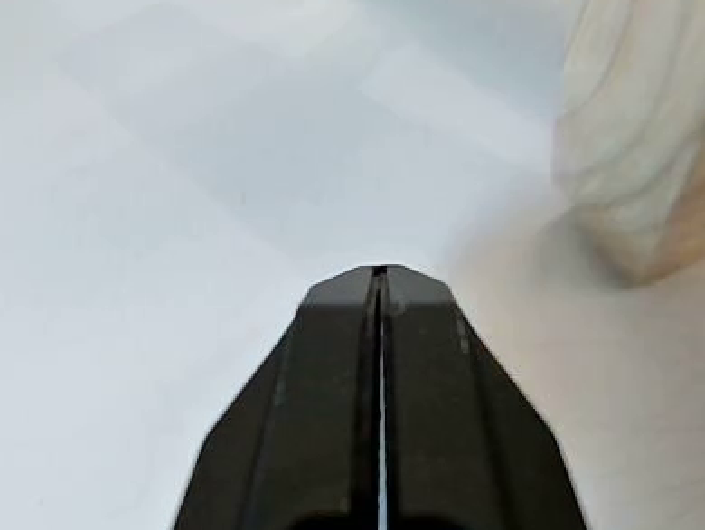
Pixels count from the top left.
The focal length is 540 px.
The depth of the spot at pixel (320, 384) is 66 millimetres.
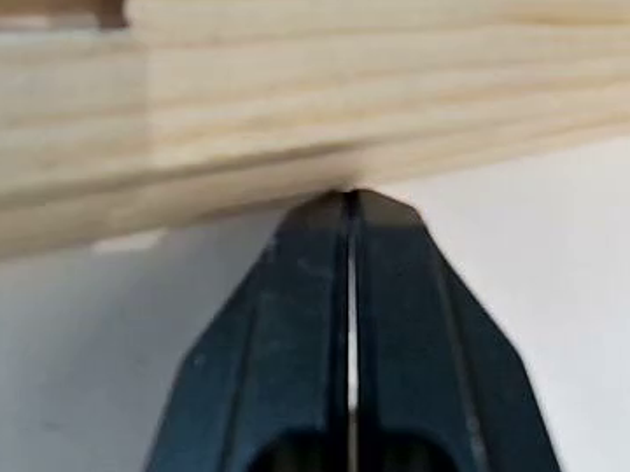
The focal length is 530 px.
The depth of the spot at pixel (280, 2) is 69 millimetres.
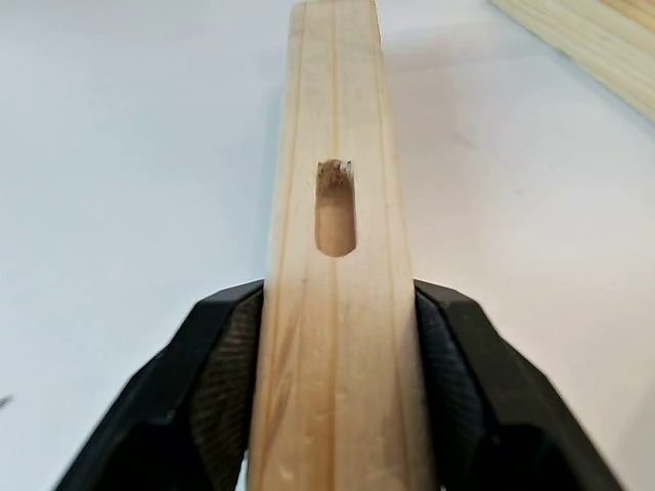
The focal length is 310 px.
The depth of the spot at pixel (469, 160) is 143 millimetres.
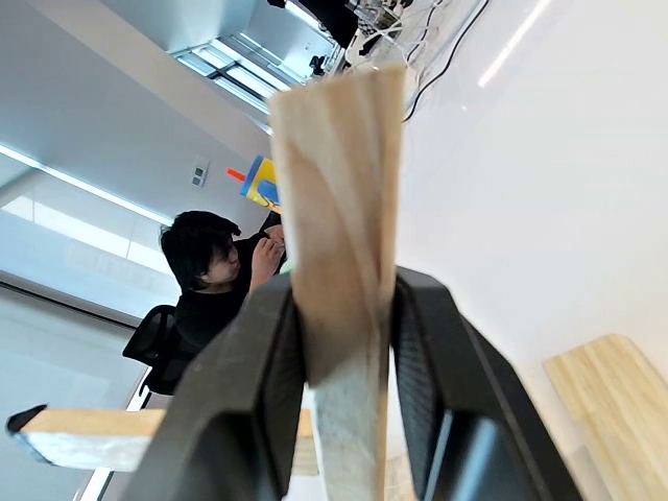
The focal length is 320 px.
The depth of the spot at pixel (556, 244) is 205 millimetres.
